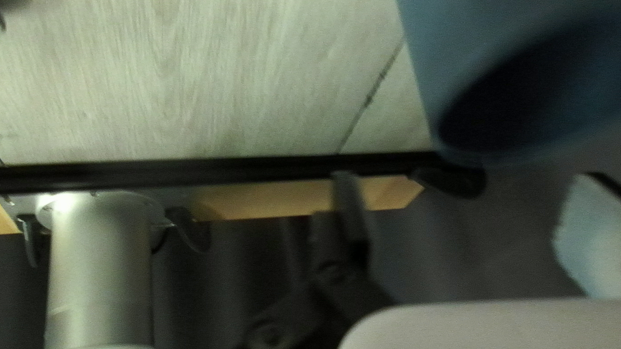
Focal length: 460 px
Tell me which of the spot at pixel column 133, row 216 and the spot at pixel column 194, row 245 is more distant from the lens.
The spot at pixel column 194, row 245.
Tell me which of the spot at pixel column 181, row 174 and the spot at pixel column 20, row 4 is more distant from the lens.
The spot at pixel column 181, row 174.
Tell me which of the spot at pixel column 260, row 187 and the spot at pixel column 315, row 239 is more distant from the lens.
The spot at pixel column 260, row 187.
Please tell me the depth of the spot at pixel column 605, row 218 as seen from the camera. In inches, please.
Approx. 5.9 inches.
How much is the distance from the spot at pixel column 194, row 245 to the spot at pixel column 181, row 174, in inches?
Approx. 5.2 inches.
